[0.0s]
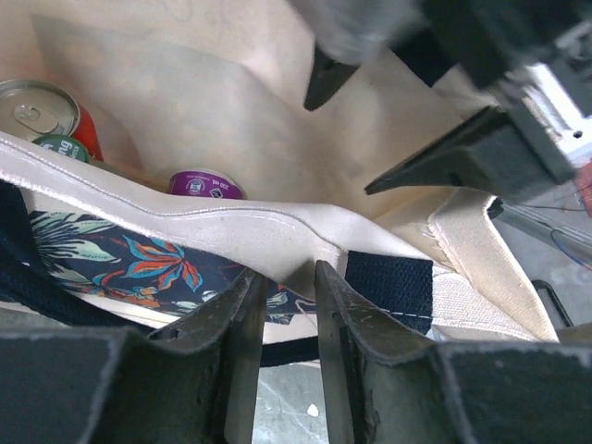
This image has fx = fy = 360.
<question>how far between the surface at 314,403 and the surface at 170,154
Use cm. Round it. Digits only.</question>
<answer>25</answer>
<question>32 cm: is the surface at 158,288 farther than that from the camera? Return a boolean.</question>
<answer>False</answer>
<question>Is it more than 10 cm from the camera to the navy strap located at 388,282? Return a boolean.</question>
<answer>True</answer>
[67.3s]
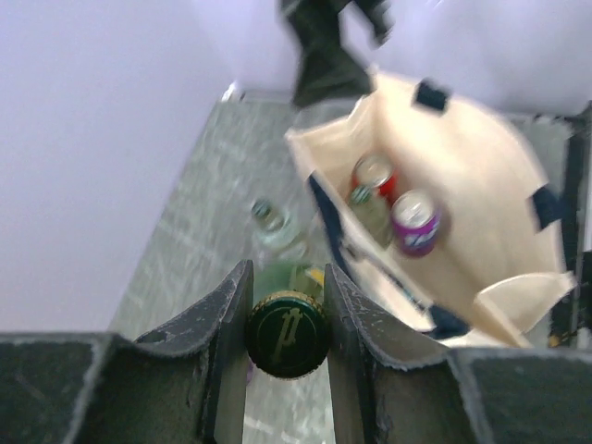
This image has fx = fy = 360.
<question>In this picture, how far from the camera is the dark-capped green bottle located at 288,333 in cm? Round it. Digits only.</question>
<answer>11</answer>
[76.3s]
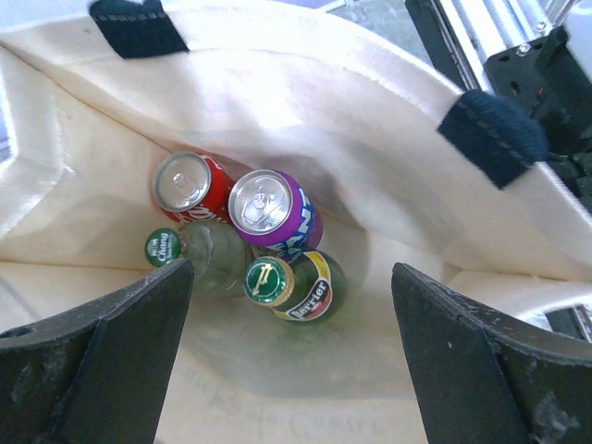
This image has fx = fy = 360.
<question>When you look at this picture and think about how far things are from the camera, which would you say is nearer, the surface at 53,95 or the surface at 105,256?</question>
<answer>surface at 53,95</answer>
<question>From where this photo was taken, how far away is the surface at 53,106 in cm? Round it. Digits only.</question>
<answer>20</answer>
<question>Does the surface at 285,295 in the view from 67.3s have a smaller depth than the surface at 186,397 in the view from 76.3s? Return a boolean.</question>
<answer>True</answer>
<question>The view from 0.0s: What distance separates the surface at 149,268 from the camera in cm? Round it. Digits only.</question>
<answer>19</answer>
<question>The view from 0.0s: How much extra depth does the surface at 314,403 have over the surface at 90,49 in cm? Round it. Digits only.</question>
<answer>10</answer>
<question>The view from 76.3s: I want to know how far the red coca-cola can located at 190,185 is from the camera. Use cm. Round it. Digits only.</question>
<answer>31</answer>
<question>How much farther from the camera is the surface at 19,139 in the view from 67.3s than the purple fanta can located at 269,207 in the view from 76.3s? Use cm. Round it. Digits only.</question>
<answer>20</answer>
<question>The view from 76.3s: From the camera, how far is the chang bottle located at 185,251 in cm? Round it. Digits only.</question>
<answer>25</answer>
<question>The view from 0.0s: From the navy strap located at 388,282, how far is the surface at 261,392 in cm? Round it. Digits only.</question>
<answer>21</answer>
